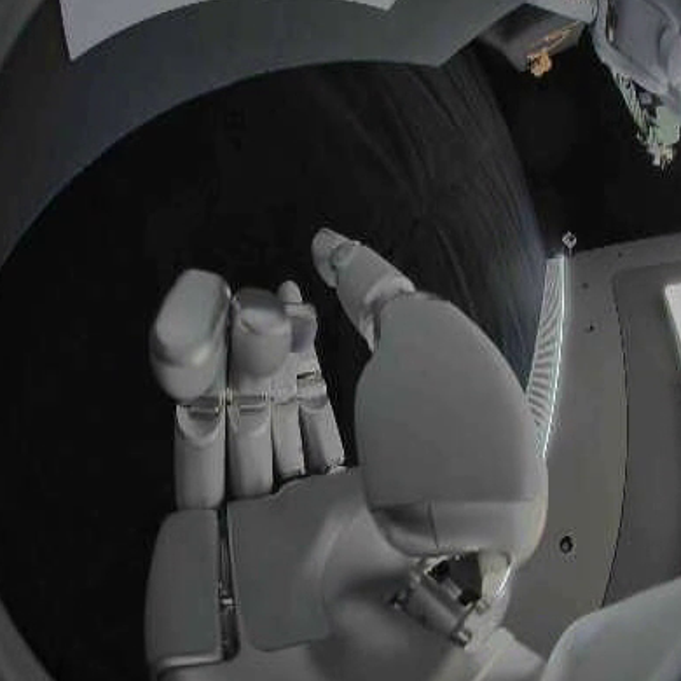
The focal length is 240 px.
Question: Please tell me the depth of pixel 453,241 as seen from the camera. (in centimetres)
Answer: Approximately 96.1 cm

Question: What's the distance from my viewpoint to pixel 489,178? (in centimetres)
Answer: Approximately 125.3 cm

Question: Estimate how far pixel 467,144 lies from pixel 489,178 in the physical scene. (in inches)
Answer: Approximately 11.3 in

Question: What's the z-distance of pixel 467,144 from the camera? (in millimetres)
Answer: Approximately 1116 mm

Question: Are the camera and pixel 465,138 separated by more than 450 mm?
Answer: Yes

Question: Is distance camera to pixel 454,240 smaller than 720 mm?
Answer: No

